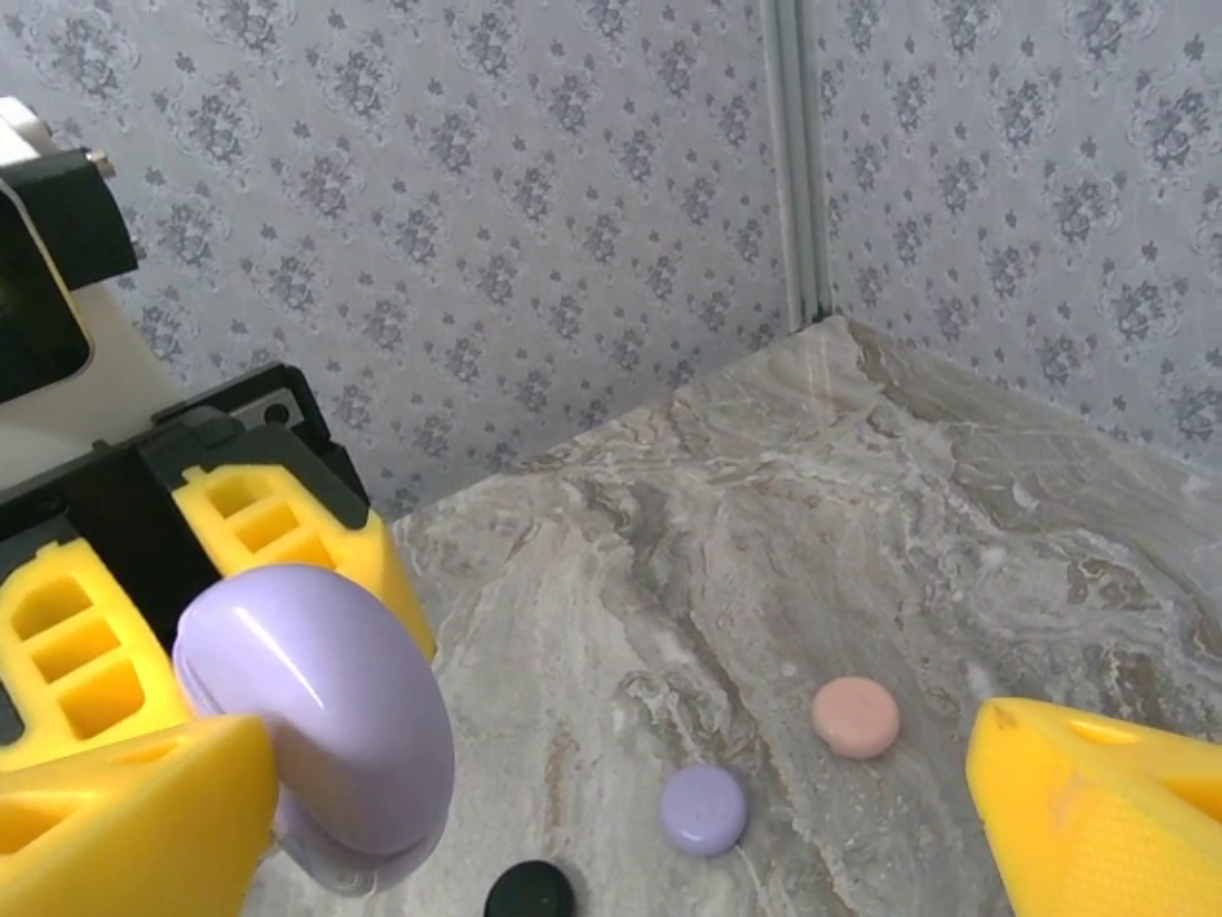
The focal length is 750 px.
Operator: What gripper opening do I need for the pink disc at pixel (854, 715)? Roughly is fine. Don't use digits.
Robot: five centimetres
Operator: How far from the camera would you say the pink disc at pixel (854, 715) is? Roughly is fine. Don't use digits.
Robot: forty-three centimetres
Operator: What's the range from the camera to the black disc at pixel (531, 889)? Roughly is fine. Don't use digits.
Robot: thirty-nine centimetres
